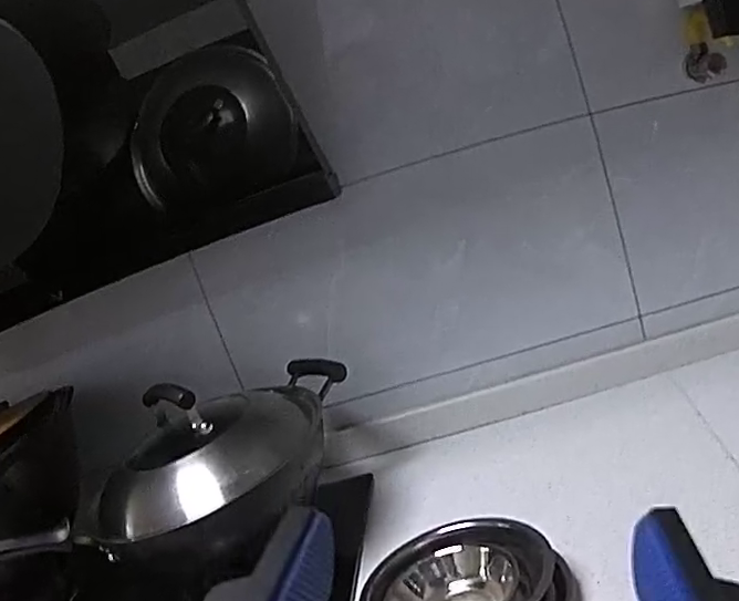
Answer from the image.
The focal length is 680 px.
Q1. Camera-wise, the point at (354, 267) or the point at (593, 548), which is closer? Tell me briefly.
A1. Closer: the point at (593, 548)

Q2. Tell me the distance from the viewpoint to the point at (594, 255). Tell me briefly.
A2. Approximately 5 ft.

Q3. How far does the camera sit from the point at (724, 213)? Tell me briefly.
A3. Roughly 4 ft.

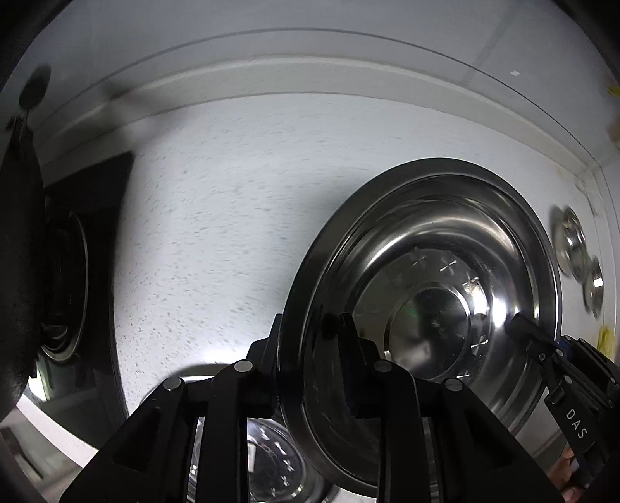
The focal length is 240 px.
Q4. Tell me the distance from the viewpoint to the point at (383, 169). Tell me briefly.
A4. Approximately 1 ft.

